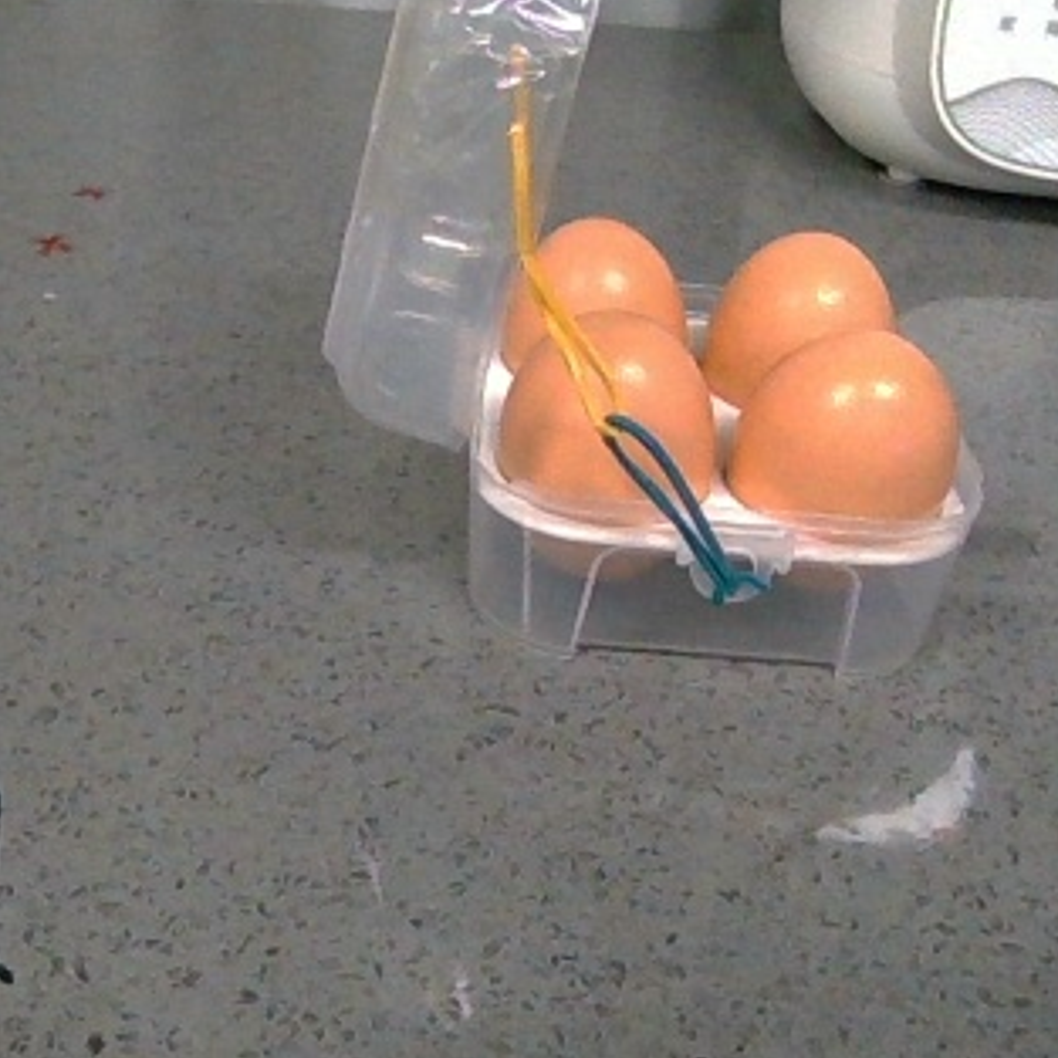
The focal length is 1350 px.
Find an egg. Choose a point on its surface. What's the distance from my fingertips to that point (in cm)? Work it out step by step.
Where the fingertips would meet: at (542, 782), depth ≈ 10.2 cm
Egg: at (850, 427), depth ≈ 24.4 cm
Ahead = object depth - fingertip depth = 24.4 - 10.2 = 14.2 cm
Right of the fingertips ≈ 6.8 cm
Down from the fingertips ≈ -3.4 cm
Total distance = √(ahead² + right² + down²) = √(14.2² + 6.8² + (-3.4)²) = 16.1 cm
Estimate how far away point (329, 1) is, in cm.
72.7
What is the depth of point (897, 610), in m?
0.257
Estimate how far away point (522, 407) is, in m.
0.257
